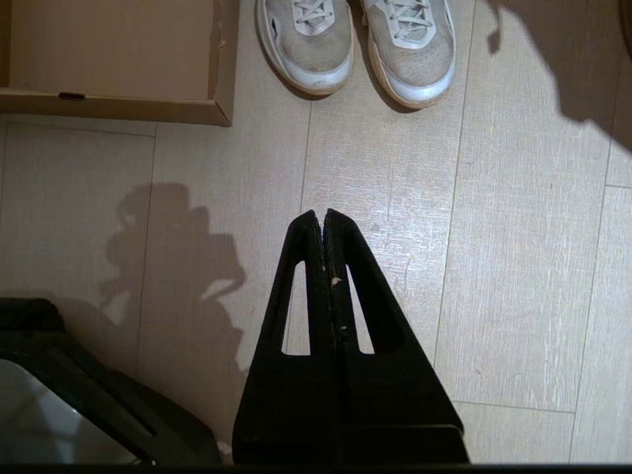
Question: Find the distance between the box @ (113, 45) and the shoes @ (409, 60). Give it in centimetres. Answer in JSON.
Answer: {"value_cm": 38.7}

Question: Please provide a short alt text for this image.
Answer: Black robotic gripper viewed from above a light plank floor with footwear and cardboard nearby.

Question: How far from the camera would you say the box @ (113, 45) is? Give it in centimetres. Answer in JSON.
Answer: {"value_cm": 54.8}

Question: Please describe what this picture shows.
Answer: A closed black gripper points over a pale wood-look floor, with a pair of light-coloured shoes, an open brown cardboard container and a dark object with a grey panel around it.

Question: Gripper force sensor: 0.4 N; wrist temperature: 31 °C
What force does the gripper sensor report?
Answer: 0.4 N

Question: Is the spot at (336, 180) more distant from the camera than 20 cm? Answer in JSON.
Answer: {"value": true}

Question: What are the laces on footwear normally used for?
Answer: They are used to fasten footwear securely to the feet.

